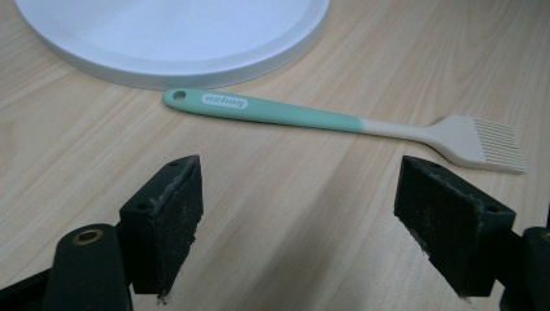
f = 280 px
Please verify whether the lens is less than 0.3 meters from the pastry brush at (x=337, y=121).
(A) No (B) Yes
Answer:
B
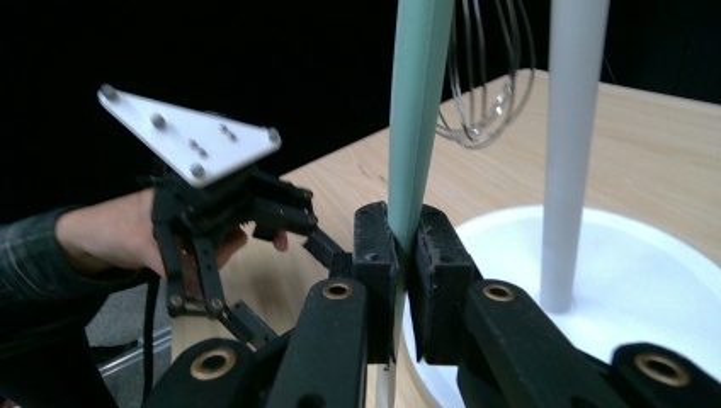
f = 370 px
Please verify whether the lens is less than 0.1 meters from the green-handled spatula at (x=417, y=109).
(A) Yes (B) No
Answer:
A
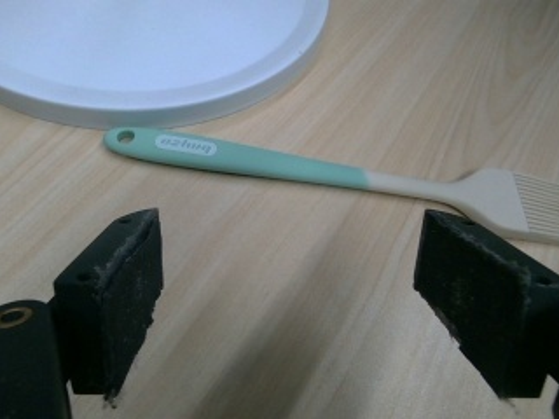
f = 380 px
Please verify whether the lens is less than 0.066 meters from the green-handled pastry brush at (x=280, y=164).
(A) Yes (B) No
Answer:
B
